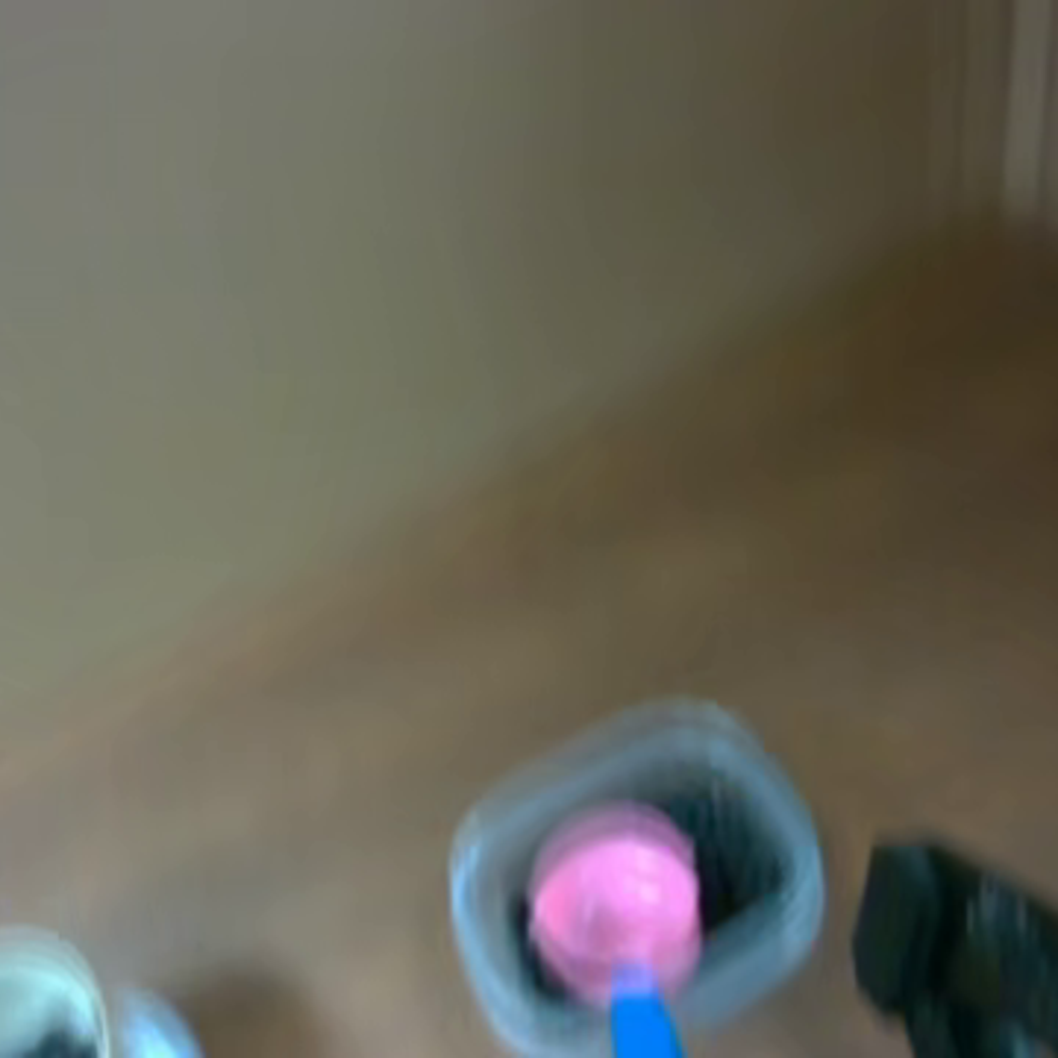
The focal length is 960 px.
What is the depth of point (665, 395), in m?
0.702
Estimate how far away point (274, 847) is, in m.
0.591
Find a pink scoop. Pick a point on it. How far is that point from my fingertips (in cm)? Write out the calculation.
Where the fingertips would meet: pixel (422, 877), depth ≈ 9.5 cm
Pink scoop: pixel (615, 871), depth ≈ 43.9 cm
Ahead = object depth − fingertip depth = 43.9 − 9.5 = 34.4 cm
Right of the fingertips ≈ 8.8 cm
Down from the fingertips ≈ 12.4 cm
Total distance = √(ahead² + right² + down²) = √(34.4² + 8.8² + 12.4²) = 37.6 cm
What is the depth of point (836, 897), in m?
0.455
